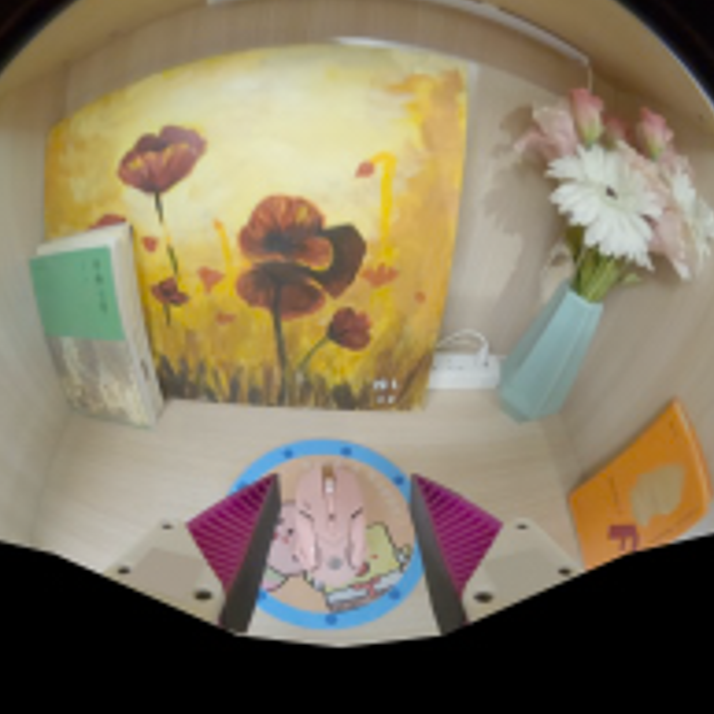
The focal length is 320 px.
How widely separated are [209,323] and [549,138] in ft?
1.314

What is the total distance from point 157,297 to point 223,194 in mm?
140

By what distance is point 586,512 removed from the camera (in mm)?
275

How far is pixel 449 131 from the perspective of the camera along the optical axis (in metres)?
0.226

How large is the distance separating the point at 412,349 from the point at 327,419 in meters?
0.134

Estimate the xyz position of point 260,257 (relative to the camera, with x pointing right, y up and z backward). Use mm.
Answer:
(-90, 95, -288)

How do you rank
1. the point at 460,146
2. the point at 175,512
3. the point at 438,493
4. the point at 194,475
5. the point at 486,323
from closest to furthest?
the point at 438,493, the point at 460,146, the point at 175,512, the point at 194,475, the point at 486,323

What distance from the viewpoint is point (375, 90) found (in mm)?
206

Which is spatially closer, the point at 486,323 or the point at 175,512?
the point at 175,512

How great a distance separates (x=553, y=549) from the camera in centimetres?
7.4

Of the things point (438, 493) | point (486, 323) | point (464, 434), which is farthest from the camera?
point (486, 323)

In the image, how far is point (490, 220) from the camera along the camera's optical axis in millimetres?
349

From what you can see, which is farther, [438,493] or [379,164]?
[379,164]

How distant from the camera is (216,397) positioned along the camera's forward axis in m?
0.378

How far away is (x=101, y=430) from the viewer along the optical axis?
1.076 feet

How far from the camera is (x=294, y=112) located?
0.216m

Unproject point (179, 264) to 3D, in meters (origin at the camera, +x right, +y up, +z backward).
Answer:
(-0.180, 0.095, -0.286)

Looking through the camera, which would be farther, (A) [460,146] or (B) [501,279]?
(B) [501,279]

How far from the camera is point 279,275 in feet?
0.981

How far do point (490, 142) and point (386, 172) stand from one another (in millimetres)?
150

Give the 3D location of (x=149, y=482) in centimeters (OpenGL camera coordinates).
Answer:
(-23.7, -14.7, -29.6)

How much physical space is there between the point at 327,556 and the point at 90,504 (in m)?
0.293

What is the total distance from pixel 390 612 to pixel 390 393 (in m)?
0.247
